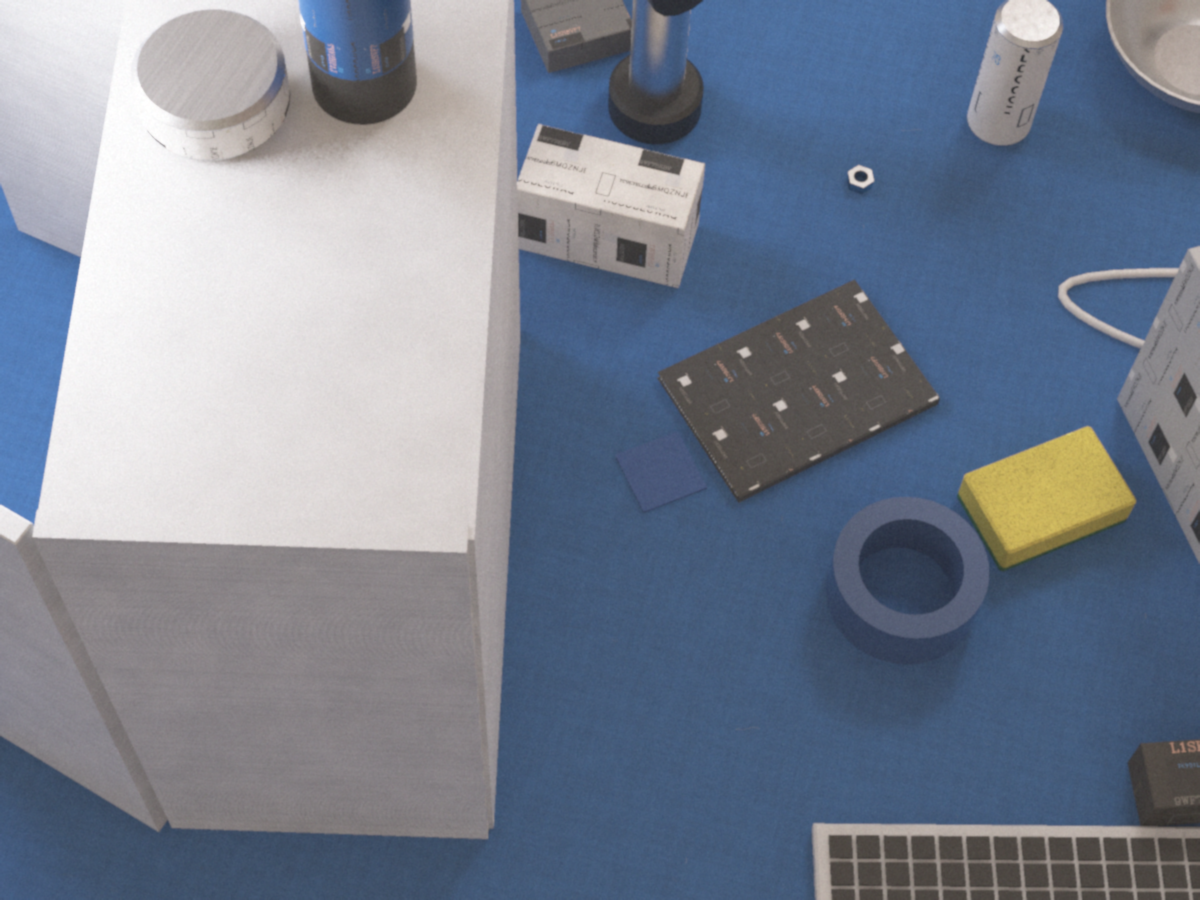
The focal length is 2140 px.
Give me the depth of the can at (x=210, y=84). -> about 117 centimetres
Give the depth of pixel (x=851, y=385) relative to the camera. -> about 165 centimetres
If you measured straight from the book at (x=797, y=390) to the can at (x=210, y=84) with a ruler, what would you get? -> about 62 centimetres
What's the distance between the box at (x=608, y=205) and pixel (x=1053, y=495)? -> about 40 centimetres
